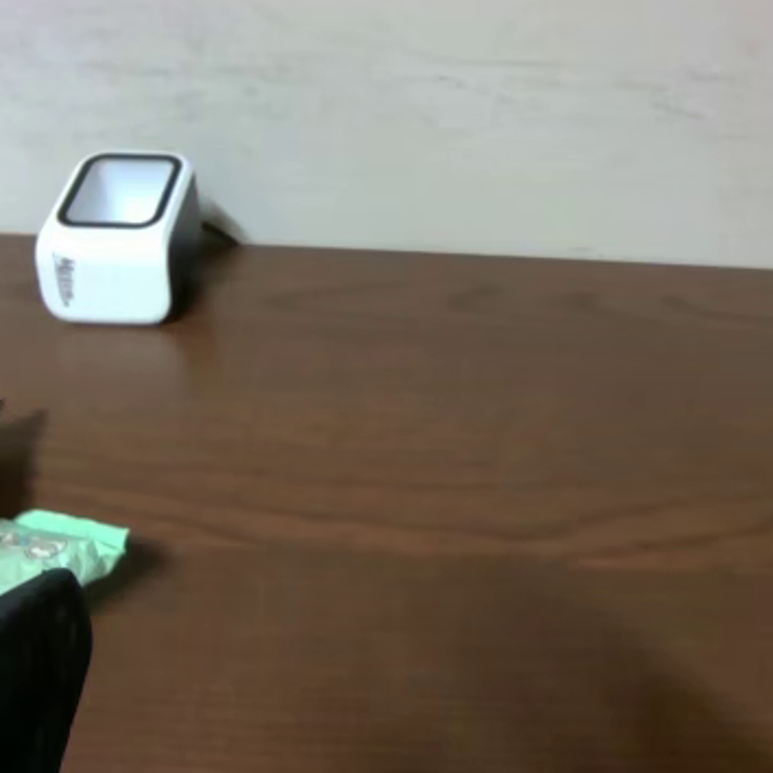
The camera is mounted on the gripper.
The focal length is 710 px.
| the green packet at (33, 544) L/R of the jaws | left |
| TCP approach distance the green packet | 136 mm |
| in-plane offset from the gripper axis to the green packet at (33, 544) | left: 147 mm, down: 92 mm |
